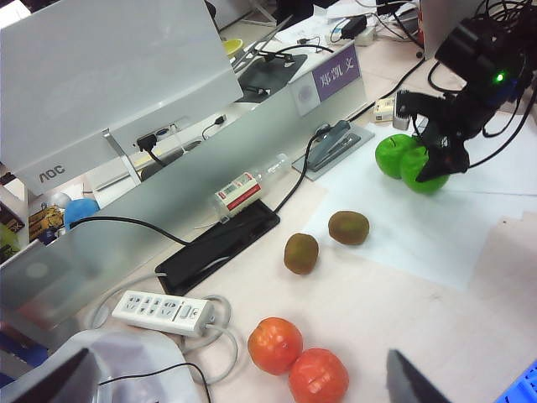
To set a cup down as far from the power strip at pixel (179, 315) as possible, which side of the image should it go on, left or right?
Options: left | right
right

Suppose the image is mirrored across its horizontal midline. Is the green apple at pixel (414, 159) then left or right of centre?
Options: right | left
right

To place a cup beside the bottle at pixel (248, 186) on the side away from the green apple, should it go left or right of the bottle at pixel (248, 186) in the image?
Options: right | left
left

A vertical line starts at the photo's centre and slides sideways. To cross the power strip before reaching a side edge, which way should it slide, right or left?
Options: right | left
left

